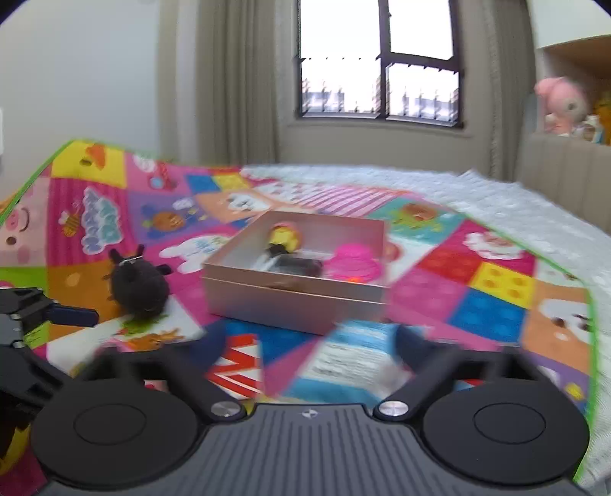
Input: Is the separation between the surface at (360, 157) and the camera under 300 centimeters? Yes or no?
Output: yes
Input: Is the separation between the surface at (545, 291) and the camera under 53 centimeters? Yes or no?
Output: yes
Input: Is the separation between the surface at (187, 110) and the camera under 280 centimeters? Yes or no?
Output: yes
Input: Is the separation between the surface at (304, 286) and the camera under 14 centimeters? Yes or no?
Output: no
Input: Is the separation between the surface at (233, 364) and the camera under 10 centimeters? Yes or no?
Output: no
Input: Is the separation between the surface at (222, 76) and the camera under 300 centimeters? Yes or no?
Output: yes
